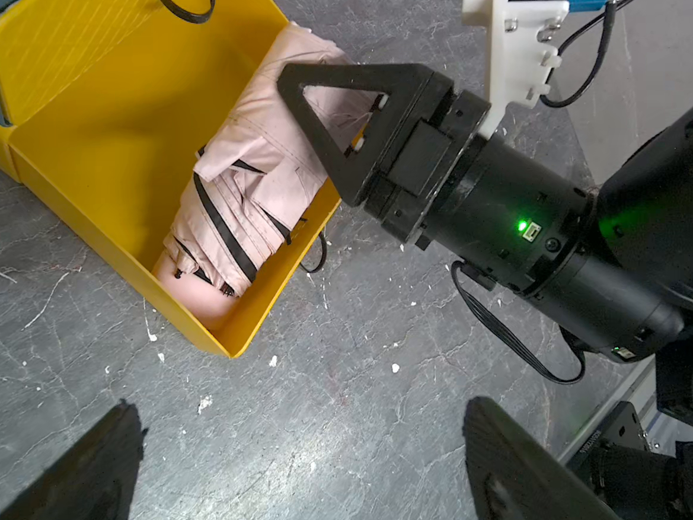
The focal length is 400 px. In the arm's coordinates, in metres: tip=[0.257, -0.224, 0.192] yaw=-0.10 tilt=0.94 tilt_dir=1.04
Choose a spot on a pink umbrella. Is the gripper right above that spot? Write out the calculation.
Pink umbrella: pixel (259, 183)
Where the gripper would land: (157, 387)
Gap right in the image ≈ 0.024 m
Gap up in the image ≈ 0.098 m
Image right, in the arm's axes = (cos(yaw), sin(yaw)) = (cos(-0.10), sin(-0.10)) = (0.995, -0.100)
Image up, in the arm's axes = (-sin(yaw), cos(yaw)) = (0.100, 0.995)
Move = gap right × image right + gap up × image up = 0.024 × (0.995, -0.100) + 0.098 × (0.100, 0.995) = (0.034, 0.095) m
Goal = tip + move = (0.257, -0.224) + (0.034, 0.095) = (0.291, -0.129) m
Distance to move = √(0.034² + 0.095²) = 0.101 m
Lined up (within 0.02 m)? 0.101 ≥ 0.02, so no
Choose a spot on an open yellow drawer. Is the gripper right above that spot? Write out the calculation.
Open yellow drawer: pixel (117, 152)
Where the gripper would land: (157, 387)
Gap right in the image ≈ -0.044 m
Gap up in the image ≈ 0.134 m
Image right, in the arm's axes = (cos(yaw), sin(yaw)) = (cos(-0.10), sin(-0.10)) = (0.995, -0.100)
Image up, in the arm's axes = (-sin(yaw), cos(yaw)) = (0.100, 0.995)
Move = gap right × image right + gap up × image up = -0.044 × (0.995, -0.100) + 0.134 × (0.100, 0.995) = (-0.030, 0.138) m
Goal = tip + move = (0.257, -0.224) + (-0.030, 0.138) = (0.227, -0.086) m
Distance to move = √((-0.030)² + 0.138²) = 0.141 m
Lined up (within 0.02 m)? 0.141 ≥ 0.02, so no
